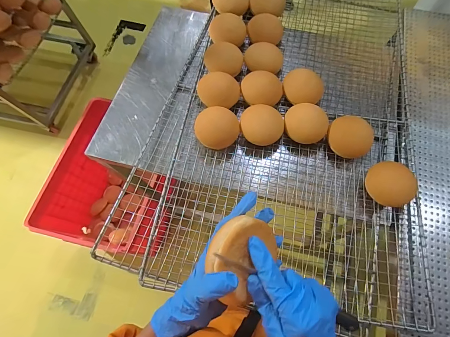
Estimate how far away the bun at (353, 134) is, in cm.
59.7
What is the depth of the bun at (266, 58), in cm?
67.2
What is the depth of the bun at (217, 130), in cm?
59.9
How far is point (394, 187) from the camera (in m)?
0.525
